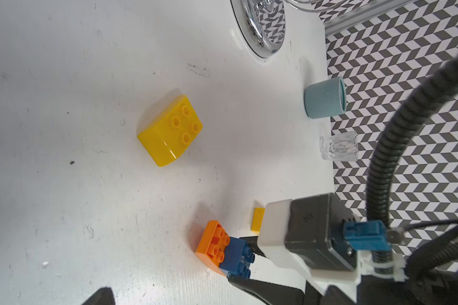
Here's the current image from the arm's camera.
If this photo were mirrored left-to-right, would the blue connector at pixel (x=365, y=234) then appear to the right of the small blue brick at pixel (x=239, y=255)?
no
Is the blue connector closer to the left or right edge of the photo?
right
